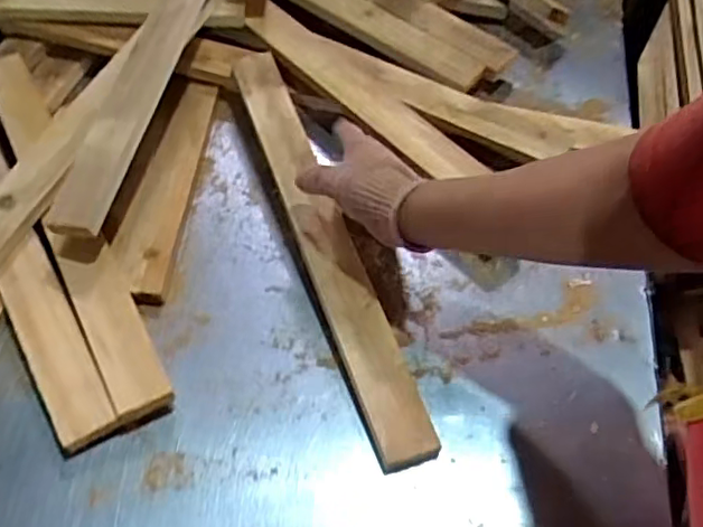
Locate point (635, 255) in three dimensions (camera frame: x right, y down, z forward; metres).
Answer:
(0.202, -0.006, 0.481)

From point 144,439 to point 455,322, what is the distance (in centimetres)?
31.2

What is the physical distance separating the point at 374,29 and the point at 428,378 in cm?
49.1

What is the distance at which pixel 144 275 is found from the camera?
2.187 feet

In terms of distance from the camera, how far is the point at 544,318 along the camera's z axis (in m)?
0.675

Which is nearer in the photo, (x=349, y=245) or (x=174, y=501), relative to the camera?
(x=174, y=501)

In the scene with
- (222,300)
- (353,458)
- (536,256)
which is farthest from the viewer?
(222,300)

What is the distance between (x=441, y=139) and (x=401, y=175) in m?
0.169

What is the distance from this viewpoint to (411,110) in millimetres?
780

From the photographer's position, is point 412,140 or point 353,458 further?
point 412,140

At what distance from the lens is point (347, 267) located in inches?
25.73

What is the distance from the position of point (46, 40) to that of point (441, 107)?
1.693 feet

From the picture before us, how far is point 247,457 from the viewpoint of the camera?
57.8cm

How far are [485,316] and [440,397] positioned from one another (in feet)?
0.333

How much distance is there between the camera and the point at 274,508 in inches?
21.63

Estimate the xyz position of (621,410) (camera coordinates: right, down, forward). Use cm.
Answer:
(24.5, 13.3, 61.0)

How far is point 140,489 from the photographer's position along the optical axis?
1.827ft

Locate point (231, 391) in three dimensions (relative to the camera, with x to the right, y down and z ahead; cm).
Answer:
(-11.2, 11.9, 61.6)

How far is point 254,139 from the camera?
0.778 m

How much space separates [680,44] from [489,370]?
2.627ft

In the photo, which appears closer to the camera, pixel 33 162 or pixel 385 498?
pixel 385 498

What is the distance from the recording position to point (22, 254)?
65.0cm

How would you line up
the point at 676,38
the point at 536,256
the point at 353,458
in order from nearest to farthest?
1. the point at 536,256
2. the point at 353,458
3. the point at 676,38
